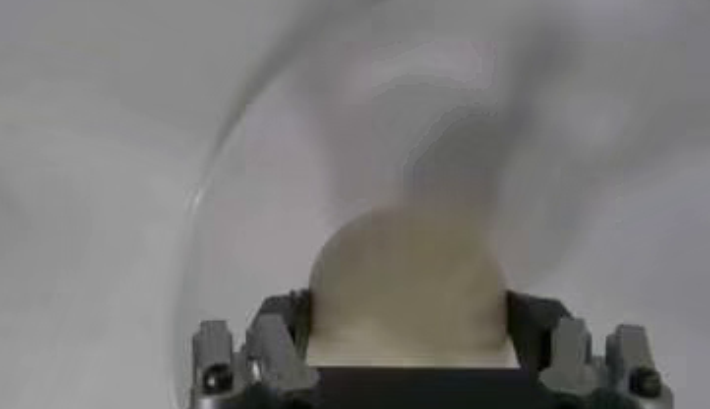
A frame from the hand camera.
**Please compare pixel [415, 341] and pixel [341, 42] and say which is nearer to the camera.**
pixel [415, 341]

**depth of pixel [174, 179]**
approx. 12.0 in

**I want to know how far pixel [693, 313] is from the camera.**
approx. 11.3 in

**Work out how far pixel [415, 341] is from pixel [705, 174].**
approx. 6.0 in

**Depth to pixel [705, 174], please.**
approx. 10.9 in

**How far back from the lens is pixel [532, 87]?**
approx. 10.9 in

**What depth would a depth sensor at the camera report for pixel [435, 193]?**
approx. 11.4 in

